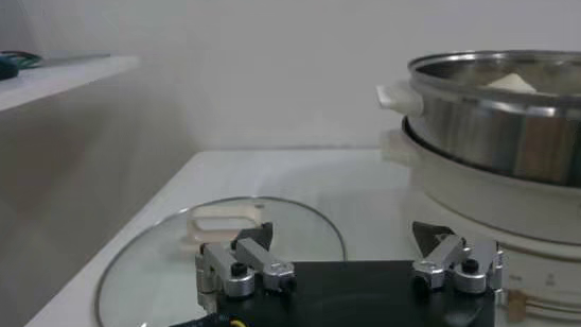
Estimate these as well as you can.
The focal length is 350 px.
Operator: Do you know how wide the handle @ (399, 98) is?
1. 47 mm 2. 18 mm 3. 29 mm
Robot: 1
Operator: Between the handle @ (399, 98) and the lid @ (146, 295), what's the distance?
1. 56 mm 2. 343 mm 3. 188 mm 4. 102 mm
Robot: 2
